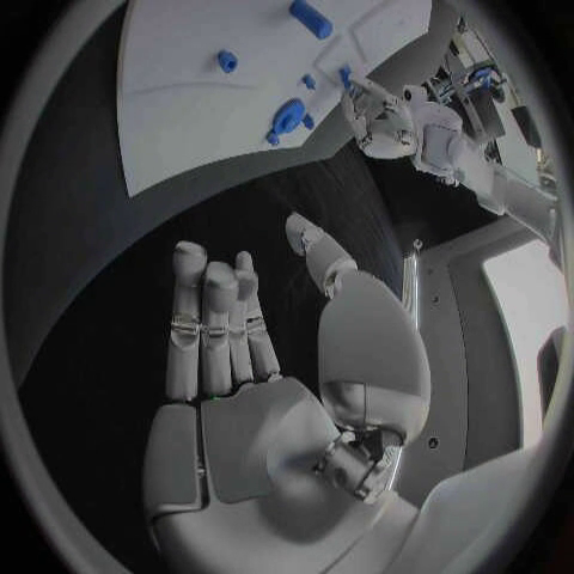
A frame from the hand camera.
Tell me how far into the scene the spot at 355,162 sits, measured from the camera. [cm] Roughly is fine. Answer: Approximately 176 cm.
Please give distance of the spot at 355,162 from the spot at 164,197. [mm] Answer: Close to 2287 mm.
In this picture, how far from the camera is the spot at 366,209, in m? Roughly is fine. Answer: Estimated at 1.60 m.
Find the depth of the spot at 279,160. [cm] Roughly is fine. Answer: I'd estimate 38 cm.
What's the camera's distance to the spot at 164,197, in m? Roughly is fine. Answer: About 0.19 m from the camera.
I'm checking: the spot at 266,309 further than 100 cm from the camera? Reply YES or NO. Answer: NO
